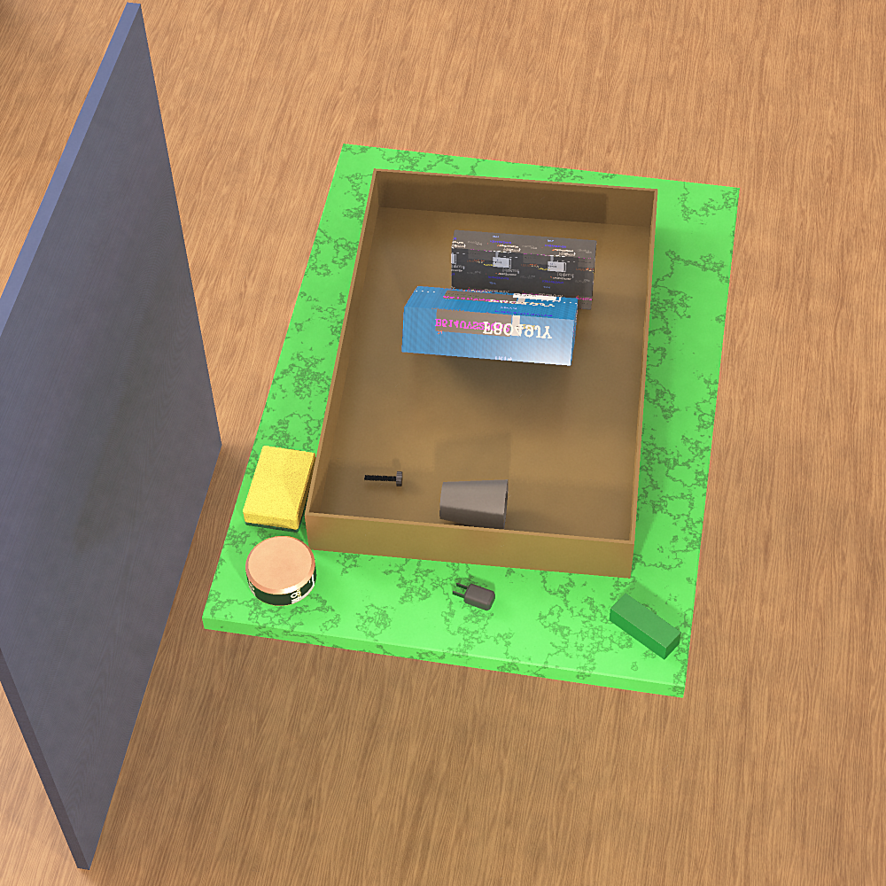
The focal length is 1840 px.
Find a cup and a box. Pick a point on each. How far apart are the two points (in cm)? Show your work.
Cup: pixel (475, 502), depth ~ 225.4 cm
Box: pixel (490, 325), depth ~ 234.2 cm
Gap in the image plane ~ 22.4 cm
Depth gap = 234.2 - 225.4 = 8.8 cm
Total distance = sqrt(gap in the image plane**2 + depth gap**2) = sqrt(22.4**2 + 8.8**2) = 24.1 cm
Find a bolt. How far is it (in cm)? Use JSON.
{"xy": [386, 478], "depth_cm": 233.5}
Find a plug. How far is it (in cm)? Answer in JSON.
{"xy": [477, 596], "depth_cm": 222.0}
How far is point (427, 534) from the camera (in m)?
2.23
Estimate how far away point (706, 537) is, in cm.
327.5
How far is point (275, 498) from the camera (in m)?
2.30
